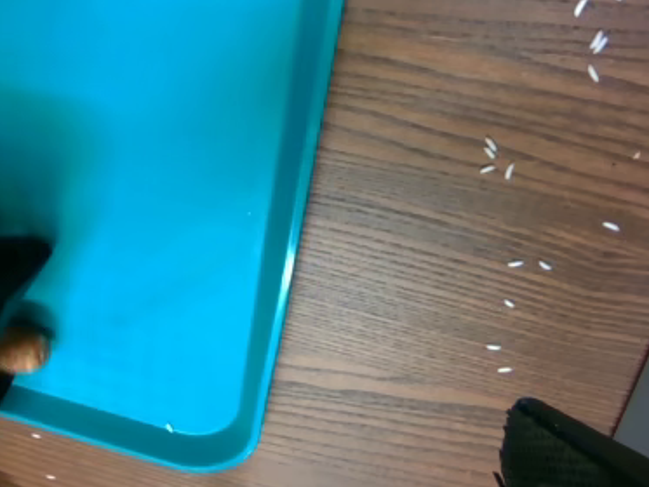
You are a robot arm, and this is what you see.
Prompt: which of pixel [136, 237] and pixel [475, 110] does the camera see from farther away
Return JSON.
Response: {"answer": "pixel [136, 237]"}

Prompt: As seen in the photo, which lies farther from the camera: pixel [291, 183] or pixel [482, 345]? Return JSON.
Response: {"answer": "pixel [482, 345]"}

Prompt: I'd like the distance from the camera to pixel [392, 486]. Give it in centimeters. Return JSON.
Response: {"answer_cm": 33.8}

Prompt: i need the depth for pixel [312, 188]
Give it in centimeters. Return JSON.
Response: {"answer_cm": 25.3}

